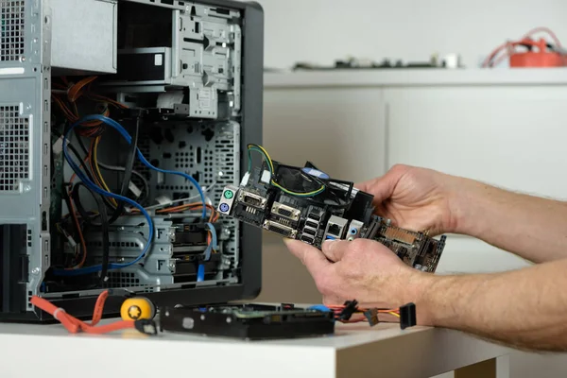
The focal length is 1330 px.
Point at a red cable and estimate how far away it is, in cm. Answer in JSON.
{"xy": [78, 323], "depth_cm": 122.7}
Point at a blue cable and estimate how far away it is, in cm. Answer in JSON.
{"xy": [114, 195], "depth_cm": 145.2}
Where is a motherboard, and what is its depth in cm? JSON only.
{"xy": [319, 211], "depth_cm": 142.7}
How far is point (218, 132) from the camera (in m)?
1.599
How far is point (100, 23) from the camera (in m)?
1.417
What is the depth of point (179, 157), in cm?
162.6
